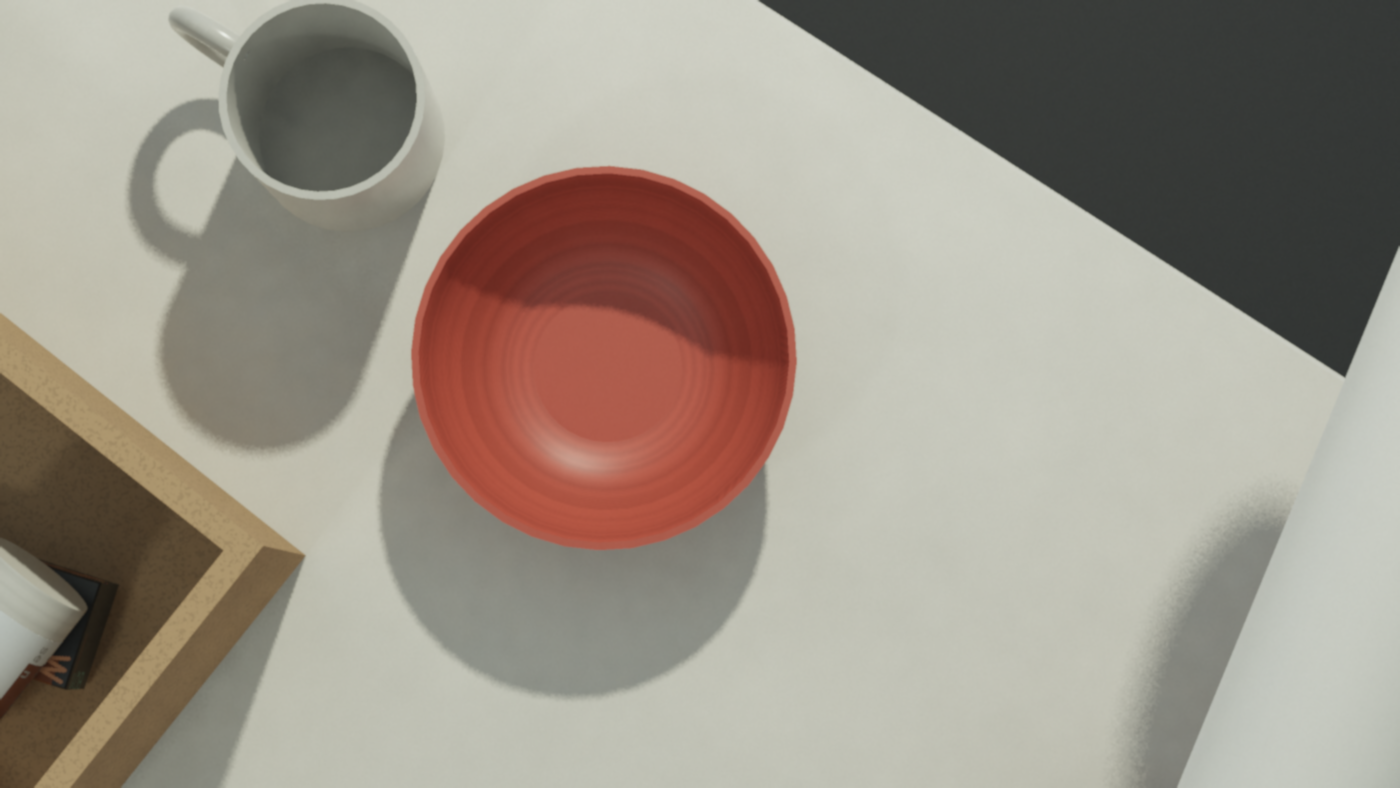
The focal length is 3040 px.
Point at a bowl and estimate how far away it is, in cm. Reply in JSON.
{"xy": [603, 357], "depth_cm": 123.0}
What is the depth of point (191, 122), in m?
1.24
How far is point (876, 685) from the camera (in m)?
1.22
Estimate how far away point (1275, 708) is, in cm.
53.8
